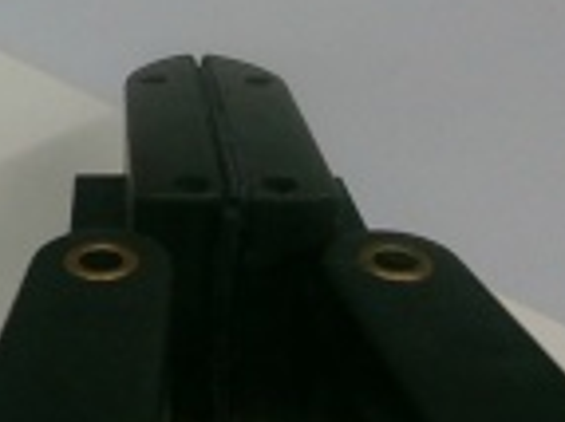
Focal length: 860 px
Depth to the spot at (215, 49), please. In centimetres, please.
17.3 cm
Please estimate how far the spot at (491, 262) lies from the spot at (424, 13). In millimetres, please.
57 mm
